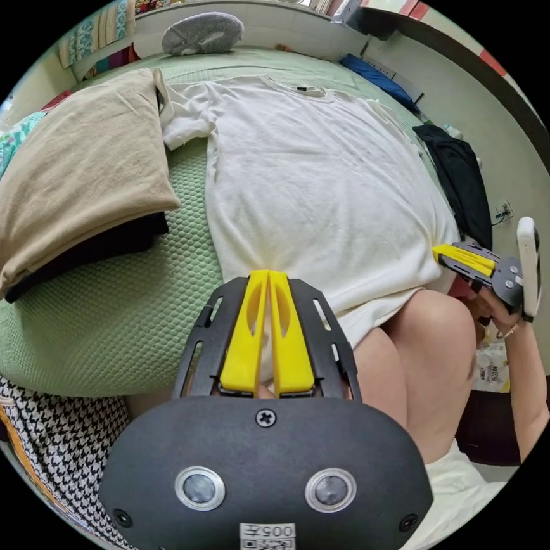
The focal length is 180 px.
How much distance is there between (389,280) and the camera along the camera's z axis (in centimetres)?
20.5

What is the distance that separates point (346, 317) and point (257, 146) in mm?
256

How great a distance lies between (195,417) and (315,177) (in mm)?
269

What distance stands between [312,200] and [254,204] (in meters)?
0.074

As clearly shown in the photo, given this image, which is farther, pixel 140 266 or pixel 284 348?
pixel 140 266

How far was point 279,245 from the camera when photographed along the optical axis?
0.626 ft

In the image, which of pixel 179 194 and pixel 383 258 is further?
pixel 383 258

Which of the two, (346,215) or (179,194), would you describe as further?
(346,215)

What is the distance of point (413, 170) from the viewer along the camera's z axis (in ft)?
0.969

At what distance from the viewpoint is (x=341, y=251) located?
0.204m

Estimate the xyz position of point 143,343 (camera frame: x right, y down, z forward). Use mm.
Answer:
(-139, 71, 148)

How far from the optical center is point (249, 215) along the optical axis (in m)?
0.191

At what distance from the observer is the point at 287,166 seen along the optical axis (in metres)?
0.219

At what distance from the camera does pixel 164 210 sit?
141mm

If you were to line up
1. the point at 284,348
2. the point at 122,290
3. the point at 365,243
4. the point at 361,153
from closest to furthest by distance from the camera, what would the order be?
the point at 284,348 → the point at 122,290 → the point at 365,243 → the point at 361,153

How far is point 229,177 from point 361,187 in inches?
7.66

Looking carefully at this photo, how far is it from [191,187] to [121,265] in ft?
0.404

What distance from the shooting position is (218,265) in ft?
0.591

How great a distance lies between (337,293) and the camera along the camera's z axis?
195mm

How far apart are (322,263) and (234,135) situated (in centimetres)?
22.4

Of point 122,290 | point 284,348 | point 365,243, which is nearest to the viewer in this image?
point 284,348

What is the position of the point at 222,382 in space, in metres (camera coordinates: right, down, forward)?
(-0.021, 0.042, 0.060)

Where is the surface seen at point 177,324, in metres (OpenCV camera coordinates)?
(-0.099, 0.050, 0.161)
